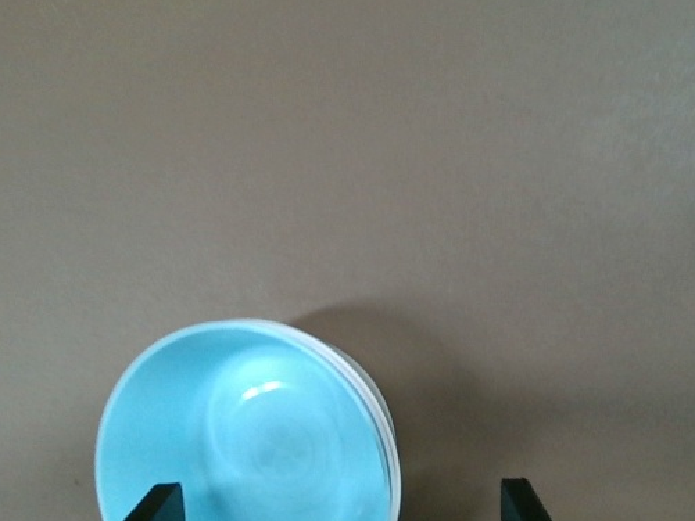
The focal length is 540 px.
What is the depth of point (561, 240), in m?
0.22
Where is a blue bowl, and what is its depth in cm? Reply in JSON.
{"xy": [251, 412], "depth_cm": 23.6}
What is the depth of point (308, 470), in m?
0.23
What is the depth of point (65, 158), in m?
0.28
